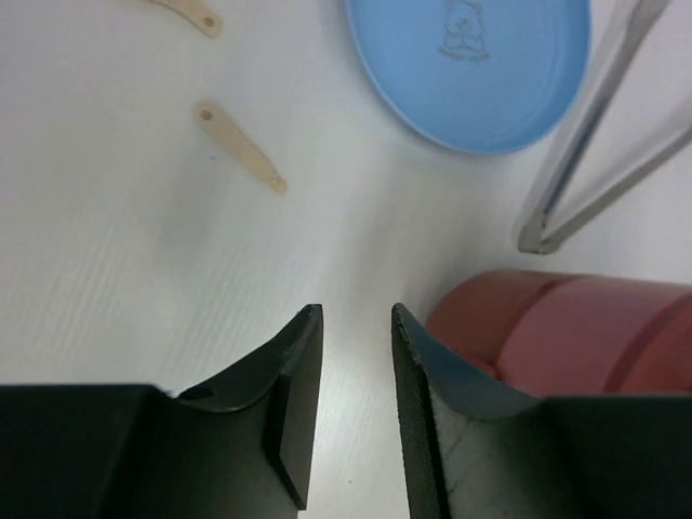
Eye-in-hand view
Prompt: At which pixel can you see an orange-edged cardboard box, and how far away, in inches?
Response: I don't see any orange-edged cardboard box in this image.

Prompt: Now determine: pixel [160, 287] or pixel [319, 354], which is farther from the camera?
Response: Pixel [160, 287]

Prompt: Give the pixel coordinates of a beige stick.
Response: [238, 147]

